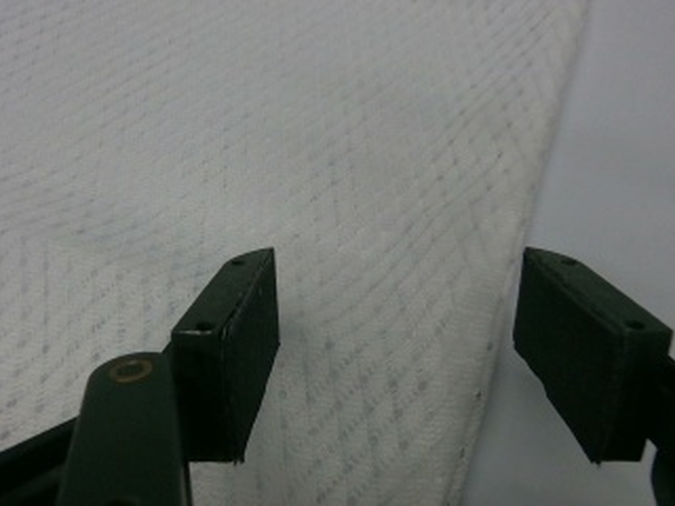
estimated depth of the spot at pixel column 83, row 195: 5.3 inches
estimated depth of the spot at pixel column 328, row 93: 5.8 inches
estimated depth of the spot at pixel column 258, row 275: 3.3 inches
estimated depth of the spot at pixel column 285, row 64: 6.0 inches
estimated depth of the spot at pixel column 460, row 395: 4.2 inches
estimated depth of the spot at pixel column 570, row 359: 2.9 inches
